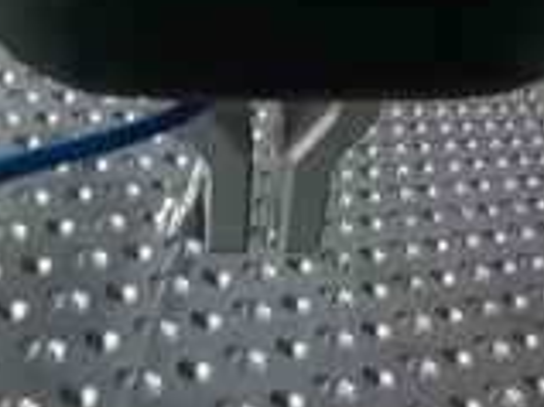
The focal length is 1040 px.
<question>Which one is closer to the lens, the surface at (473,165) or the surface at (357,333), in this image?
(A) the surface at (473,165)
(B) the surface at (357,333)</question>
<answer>(B)</answer>
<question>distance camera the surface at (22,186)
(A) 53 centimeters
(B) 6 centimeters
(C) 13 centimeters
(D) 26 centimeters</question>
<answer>(D)</answer>
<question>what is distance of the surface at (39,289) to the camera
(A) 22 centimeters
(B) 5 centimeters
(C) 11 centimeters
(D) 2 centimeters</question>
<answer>(A)</answer>
